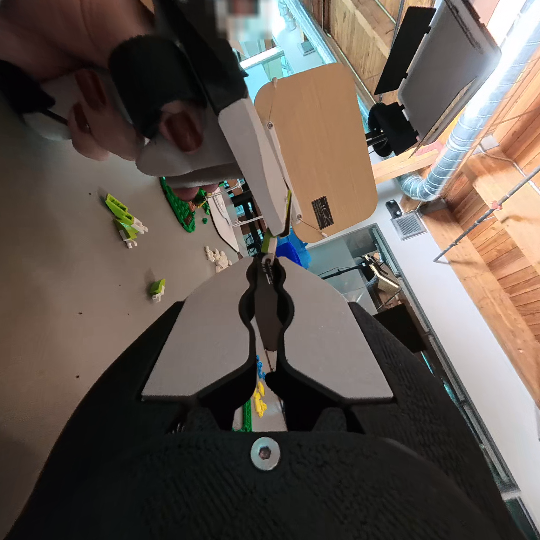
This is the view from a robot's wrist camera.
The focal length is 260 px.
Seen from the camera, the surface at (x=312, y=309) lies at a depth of 9.2 centimeters.
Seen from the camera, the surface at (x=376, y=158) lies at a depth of 411.4 centimeters.
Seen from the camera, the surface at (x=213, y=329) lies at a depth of 8.3 centimeters.
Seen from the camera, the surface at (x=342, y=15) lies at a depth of 487.0 centimeters.
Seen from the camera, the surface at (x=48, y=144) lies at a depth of 14.9 centimeters.
